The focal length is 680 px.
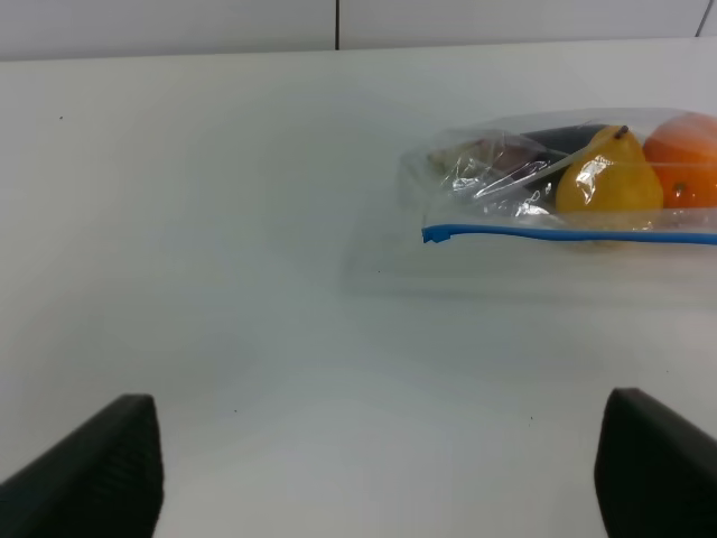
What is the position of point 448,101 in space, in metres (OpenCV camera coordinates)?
(0.083, -0.150, 0.626)

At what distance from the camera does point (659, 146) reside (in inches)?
19.99

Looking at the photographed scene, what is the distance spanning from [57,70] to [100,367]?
0.38 metres

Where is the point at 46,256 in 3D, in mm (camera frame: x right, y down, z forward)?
(-222, -6, 491)

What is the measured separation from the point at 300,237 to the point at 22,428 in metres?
0.22

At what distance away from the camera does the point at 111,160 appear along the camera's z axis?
22.49 inches

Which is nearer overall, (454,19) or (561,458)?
(561,458)

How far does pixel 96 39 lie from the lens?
670 millimetres

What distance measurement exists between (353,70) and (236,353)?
0.35m

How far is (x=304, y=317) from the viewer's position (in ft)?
1.46

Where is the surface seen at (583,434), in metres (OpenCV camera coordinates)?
(0.125, 0.094, 0.380)

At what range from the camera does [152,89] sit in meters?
0.65

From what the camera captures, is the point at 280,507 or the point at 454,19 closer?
the point at 280,507

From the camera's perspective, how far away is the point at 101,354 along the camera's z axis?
0.43 meters

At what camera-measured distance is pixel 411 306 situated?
0.45m

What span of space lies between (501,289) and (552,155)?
0.422 ft

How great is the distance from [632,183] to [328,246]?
217 millimetres

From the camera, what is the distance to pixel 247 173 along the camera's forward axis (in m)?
0.56

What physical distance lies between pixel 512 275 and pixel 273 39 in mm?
367

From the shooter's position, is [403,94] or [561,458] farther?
[403,94]

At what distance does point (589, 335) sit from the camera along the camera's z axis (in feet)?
1.41
